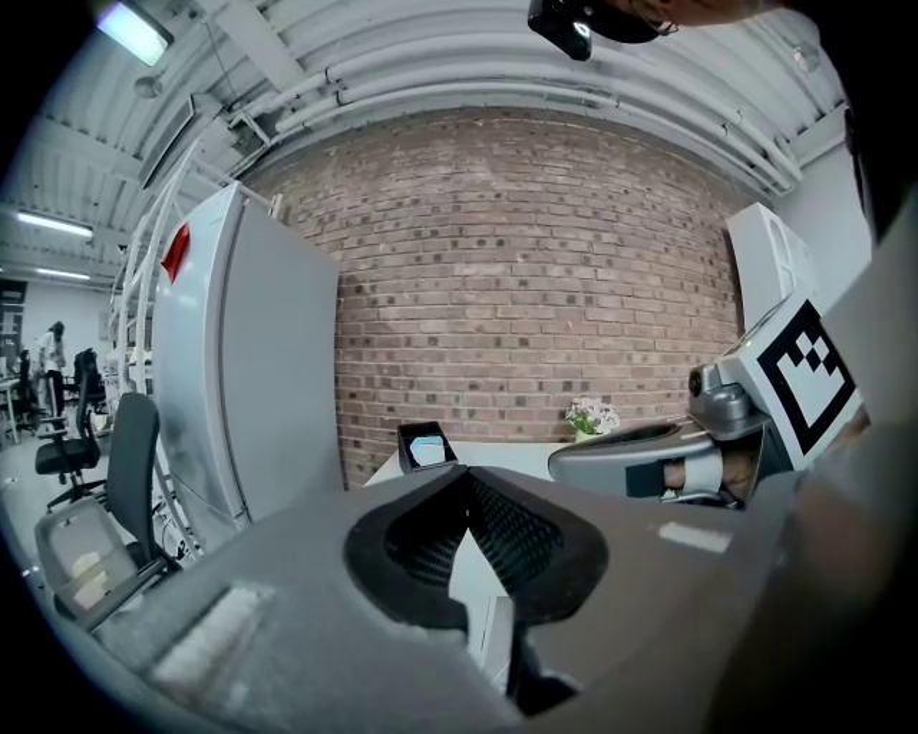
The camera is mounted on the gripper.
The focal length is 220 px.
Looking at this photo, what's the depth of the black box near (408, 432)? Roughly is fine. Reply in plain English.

The distance between the lens and the black box near (408, 432) is 63 cm.

